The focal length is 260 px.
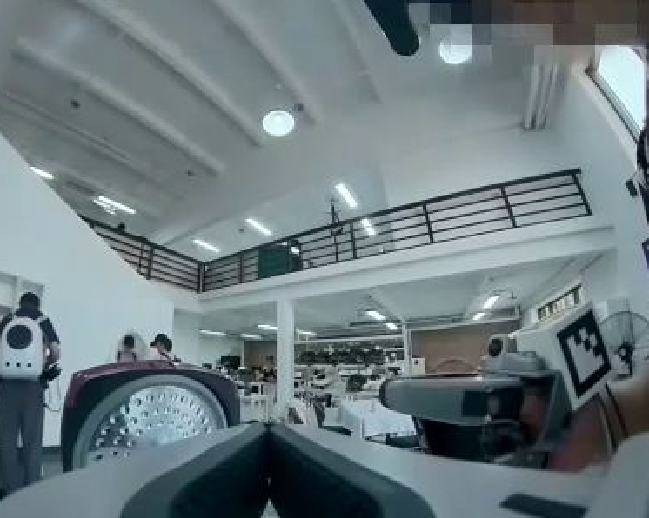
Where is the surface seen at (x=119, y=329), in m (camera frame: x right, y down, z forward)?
(-2.603, 0.863, 2.619)

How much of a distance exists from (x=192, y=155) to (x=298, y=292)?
4.444 m

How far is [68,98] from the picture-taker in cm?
345.1

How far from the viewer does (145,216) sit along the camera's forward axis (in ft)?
23.399

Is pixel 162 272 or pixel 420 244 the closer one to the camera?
pixel 420 244

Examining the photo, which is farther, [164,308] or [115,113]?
[115,113]

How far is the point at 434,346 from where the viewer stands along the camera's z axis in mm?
8164

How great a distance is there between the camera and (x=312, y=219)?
26.513 feet

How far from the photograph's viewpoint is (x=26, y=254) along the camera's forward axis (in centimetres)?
169.9

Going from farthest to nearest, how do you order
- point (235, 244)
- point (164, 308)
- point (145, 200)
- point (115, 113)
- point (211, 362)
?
point (235, 244)
point (211, 362)
point (145, 200)
point (115, 113)
point (164, 308)

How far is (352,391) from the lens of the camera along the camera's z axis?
12.648ft

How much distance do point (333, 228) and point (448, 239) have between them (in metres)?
2.129

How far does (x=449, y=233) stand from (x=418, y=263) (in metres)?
0.858

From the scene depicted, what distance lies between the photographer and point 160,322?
10.844ft

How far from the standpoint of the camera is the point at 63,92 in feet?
10.812

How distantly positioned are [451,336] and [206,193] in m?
8.579

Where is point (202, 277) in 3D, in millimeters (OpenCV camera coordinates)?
(-3045, 417, 6126)

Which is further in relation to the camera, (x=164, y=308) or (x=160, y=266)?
(x=160, y=266)

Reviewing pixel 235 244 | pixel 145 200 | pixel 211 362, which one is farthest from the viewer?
pixel 235 244

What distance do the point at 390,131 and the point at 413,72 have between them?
1.230m

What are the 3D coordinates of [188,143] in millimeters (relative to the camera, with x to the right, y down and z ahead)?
(-3141, -2933, 5659)

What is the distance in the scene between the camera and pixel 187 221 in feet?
23.212

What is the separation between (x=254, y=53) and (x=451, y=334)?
8.883 metres
